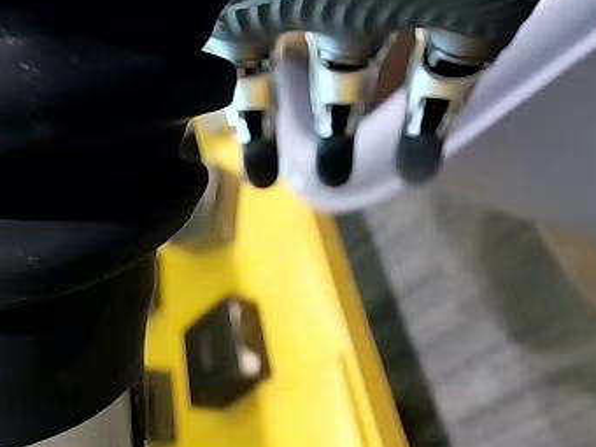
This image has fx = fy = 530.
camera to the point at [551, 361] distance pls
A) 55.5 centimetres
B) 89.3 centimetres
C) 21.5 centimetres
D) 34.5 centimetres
A) 55.5 centimetres
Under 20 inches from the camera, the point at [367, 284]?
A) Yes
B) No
B) No
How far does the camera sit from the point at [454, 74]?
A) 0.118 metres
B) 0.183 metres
A) 0.118 metres
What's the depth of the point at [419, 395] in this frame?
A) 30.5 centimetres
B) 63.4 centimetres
B) 63.4 centimetres
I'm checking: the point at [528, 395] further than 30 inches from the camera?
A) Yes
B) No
B) No
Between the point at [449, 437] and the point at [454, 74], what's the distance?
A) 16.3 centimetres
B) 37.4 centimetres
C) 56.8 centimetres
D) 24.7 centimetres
C) 56.8 centimetres
